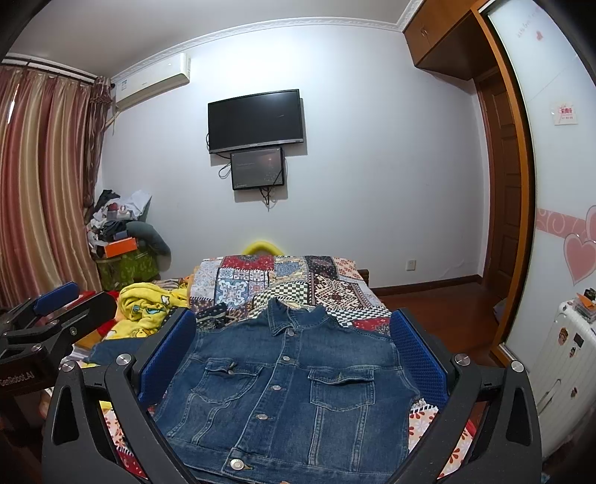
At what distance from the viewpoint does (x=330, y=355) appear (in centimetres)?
48.1

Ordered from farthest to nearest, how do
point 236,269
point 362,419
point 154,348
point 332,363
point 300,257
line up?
point 300,257 → point 236,269 → point 332,363 → point 362,419 → point 154,348

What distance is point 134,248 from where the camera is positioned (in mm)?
1462

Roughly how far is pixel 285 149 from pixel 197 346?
1500mm

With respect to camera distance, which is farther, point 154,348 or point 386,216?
point 386,216

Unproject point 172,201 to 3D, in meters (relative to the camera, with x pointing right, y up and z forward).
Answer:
(-1.015, 0.386, 1.762)

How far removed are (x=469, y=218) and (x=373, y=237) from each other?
3.388 feet

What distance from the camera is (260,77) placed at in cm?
147.9

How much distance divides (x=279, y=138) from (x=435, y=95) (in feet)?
4.903

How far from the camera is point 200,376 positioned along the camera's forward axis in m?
0.415

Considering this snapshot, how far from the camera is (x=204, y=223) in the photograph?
179.9 cm

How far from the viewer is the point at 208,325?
25.74 inches

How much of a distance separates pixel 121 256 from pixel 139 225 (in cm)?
30.6

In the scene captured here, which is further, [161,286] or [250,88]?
[250,88]

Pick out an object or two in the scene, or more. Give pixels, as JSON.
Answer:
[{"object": "white suitcase", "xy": [566, 365]}]

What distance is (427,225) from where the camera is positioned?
67.59 inches

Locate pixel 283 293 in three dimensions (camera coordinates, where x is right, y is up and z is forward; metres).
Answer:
(-0.025, -0.167, 0.804)

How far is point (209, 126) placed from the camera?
153.4 cm
